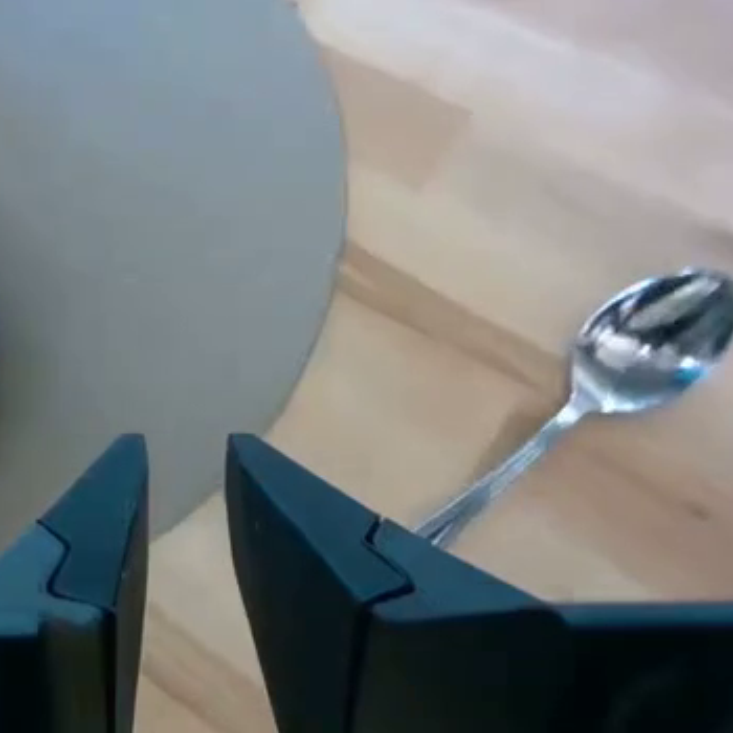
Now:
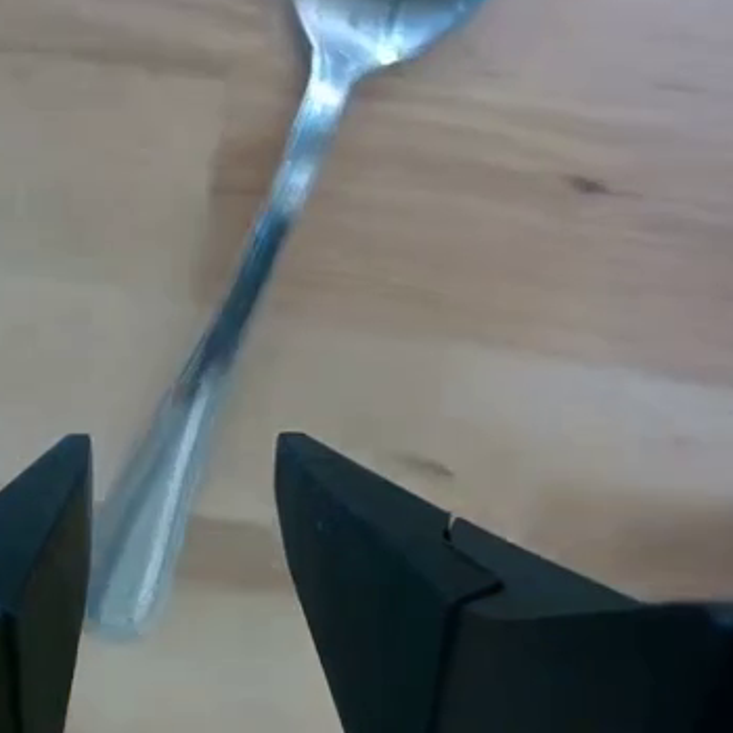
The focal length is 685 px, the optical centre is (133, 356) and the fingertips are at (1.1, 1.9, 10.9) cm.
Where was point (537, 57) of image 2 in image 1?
[686, 442]
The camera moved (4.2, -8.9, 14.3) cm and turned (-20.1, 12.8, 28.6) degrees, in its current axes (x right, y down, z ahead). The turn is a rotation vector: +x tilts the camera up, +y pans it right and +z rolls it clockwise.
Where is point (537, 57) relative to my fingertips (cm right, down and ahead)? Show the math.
In image 1: (686, 442)
Lens distortion: small
Without the rotation = (686, 442) rotated by (20.1, -12.8, -28.6) degrees = (424, -15)
Disparity in x = 424 - 537 = -113 px
Pixels from centre = 424 - 133 = 291 px
Depth = (focal length × move right - pixels from centre × move ahead) / disparity = (685 × 4.2 - 291 × 14.3) / (-113) = (2877 - 4161.3) / (-113) = -1284.3 / (-113) = 11.4 cm
Right of the camera ≈ 6.9 cm
Down from the camera ≈ -5.0 cm
From the fingertips = (right, down, depth) - fingertips = (6.9, -5.0, 11.4) - (1.1, 1.9, 10.9) = (5.8, -6.9, 0.5) cm
If I closed now, would that point be between the fingertips? no
